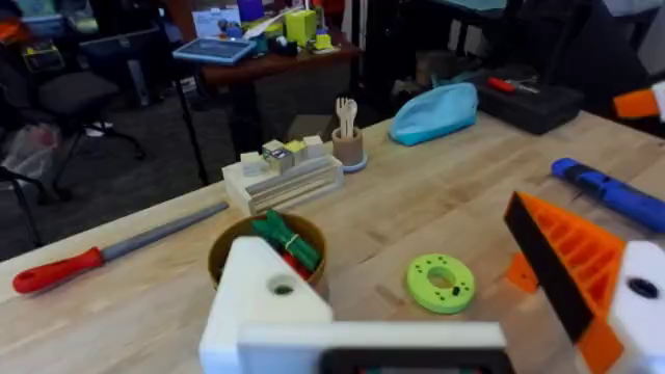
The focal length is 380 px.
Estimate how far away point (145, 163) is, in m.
2.355
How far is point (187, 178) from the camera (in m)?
2.221
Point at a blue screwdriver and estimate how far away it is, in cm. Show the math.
Pixel: (613, 192)
Opposite edges: (605, 204), (617, 179)
Size in pixels = sqrt((617 - 605)^2 + (204 - 179)^2) = 28 px
True size ≈ 4.6 cm
Distance from the camera = focal length * true size / size in pixels = 380 * 4.6 / 28 = 62.4 cm
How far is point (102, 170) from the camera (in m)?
2.301
